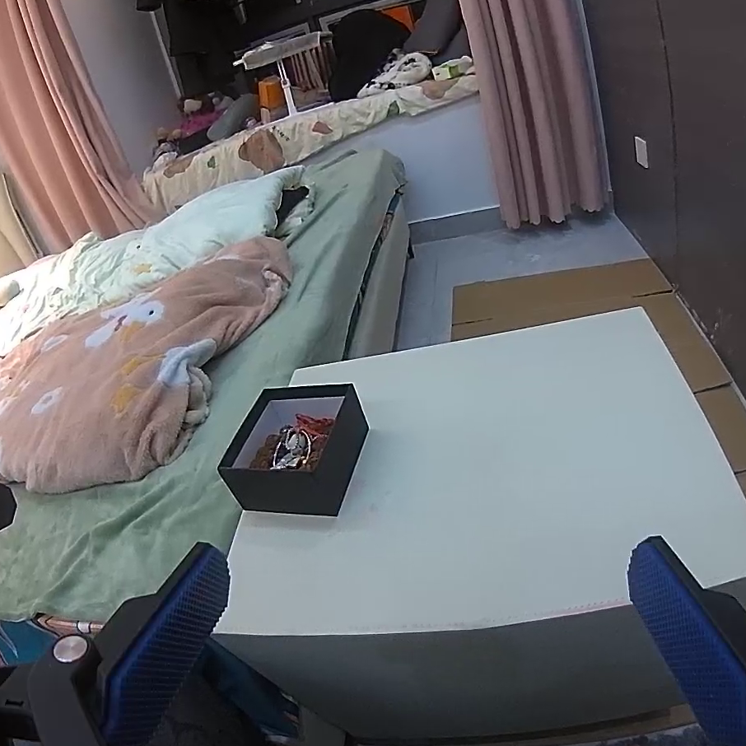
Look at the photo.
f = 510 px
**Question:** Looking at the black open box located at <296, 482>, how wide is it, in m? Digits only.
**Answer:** 0.130

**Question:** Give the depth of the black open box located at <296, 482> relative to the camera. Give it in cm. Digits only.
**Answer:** 42.0

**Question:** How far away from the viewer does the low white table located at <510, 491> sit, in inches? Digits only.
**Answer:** 16.4

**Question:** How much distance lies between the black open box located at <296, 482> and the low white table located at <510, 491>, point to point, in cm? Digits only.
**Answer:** 18.2

